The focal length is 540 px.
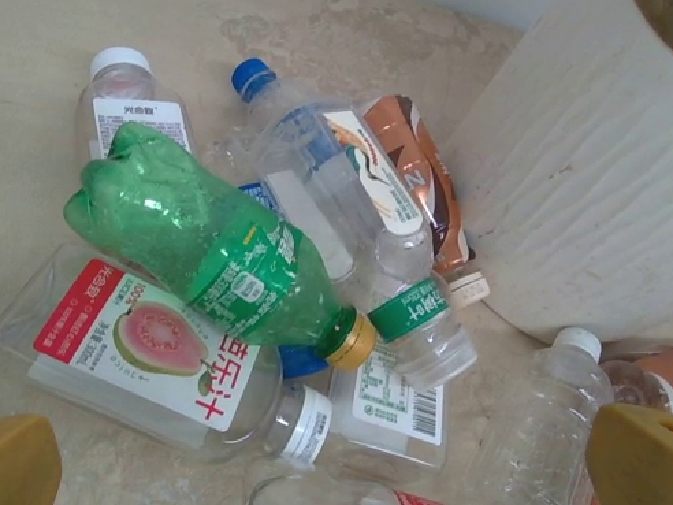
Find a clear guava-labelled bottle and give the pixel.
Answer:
[142, 352]

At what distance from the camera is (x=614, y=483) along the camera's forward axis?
88 mm

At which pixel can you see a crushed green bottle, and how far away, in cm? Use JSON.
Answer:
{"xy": [216, 257], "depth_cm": 23.0}

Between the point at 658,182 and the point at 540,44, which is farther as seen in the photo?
the point at 540,44

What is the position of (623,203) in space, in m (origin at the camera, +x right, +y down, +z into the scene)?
(0.162, -0.028, 0.306)

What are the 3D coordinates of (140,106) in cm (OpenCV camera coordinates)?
(-12.0, -9.0, 31.9)

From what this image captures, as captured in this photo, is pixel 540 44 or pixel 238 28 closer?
pixel 540 44

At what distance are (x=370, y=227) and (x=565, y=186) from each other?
0.14 m

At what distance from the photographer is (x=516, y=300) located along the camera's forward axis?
393 mm

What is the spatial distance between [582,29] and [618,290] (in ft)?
0.54

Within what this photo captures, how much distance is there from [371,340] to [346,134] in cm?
10.8

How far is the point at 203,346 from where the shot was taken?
250 mm

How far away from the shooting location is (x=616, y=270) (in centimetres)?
33.6

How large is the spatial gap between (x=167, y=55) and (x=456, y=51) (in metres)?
0.35

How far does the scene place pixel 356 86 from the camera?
1.624ft

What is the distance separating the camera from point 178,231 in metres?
0.23

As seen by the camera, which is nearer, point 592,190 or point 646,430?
point 646,430

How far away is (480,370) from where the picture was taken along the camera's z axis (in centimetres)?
37.7

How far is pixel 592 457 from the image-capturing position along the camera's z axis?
0.09m
